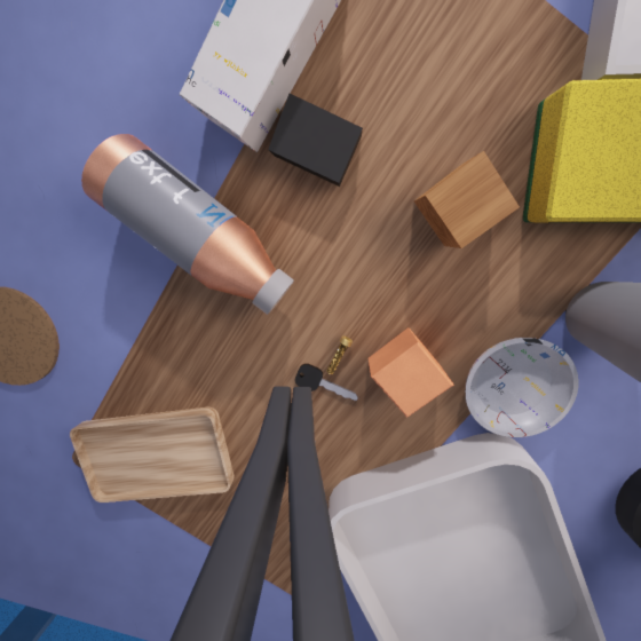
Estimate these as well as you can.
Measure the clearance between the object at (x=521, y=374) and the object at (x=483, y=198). 7.8 cm
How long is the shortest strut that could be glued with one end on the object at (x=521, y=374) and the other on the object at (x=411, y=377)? 1.7 cm
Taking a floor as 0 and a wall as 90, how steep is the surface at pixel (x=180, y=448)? 0°
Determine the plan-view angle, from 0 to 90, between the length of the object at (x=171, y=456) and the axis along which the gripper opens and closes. 10°
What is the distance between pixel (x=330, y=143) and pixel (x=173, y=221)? 10.8 cm
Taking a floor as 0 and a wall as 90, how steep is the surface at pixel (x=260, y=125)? 90°
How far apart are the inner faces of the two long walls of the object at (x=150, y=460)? 7.2 cm
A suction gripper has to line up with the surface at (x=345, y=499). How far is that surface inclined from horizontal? 90°
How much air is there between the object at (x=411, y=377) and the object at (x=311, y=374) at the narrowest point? 2.7 cm
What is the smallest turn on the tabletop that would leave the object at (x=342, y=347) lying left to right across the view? 64°
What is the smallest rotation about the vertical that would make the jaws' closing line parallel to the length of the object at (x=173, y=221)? 37°
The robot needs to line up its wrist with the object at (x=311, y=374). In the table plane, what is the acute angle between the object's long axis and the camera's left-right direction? 24°
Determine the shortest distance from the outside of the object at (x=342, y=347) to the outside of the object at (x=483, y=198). 9.5 cm
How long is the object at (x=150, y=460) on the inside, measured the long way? 12.7 cm
